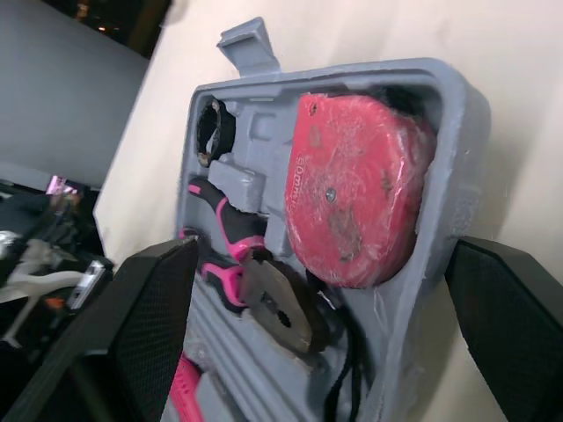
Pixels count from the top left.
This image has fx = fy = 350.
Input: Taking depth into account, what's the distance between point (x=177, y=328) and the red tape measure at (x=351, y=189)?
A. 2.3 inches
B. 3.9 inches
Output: A.
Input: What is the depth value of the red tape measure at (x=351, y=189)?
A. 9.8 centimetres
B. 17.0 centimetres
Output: A.
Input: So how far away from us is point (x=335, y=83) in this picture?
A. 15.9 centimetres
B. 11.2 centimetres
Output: B.
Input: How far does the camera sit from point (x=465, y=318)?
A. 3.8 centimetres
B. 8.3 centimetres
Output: B.
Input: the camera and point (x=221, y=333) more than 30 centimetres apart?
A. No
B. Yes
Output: A.
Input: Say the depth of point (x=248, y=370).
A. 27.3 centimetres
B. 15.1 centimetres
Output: B.
